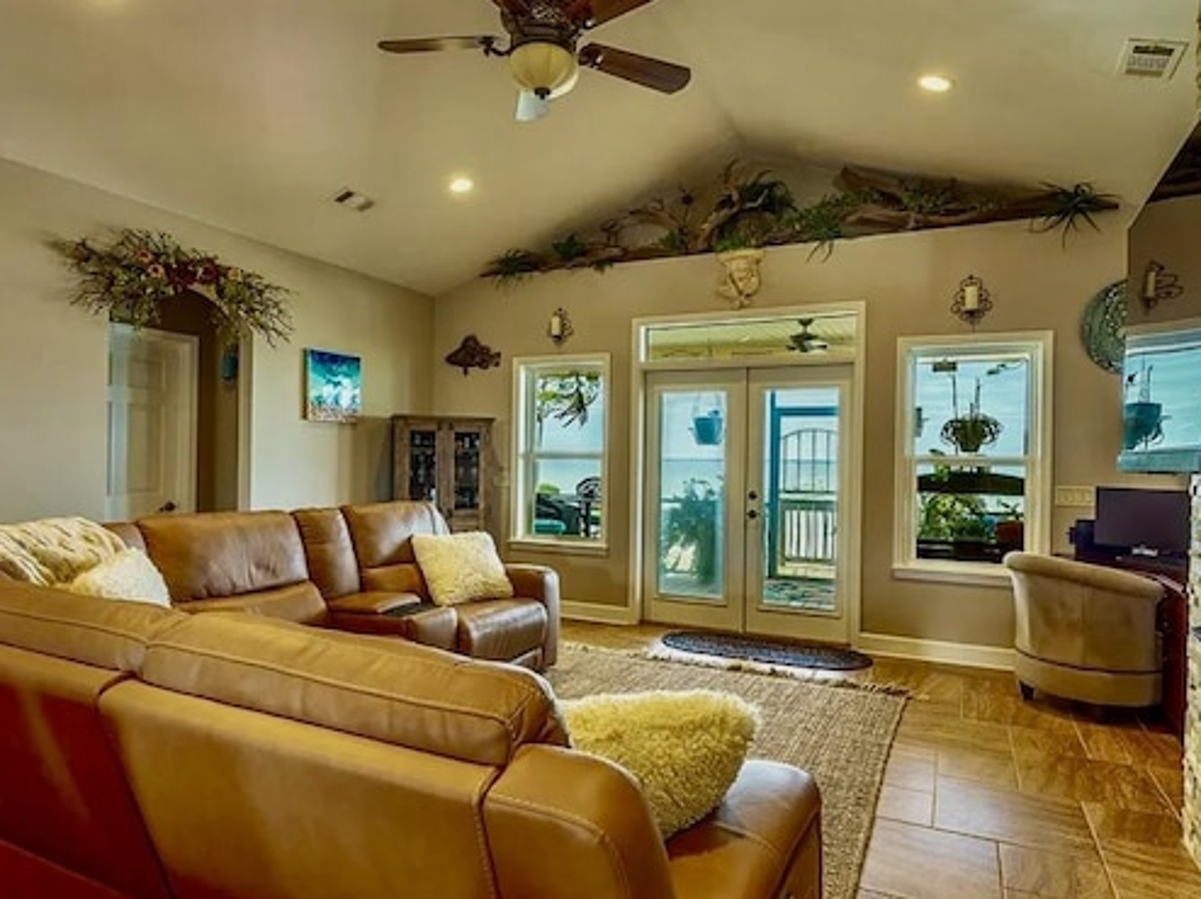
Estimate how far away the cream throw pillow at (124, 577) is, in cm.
273.0
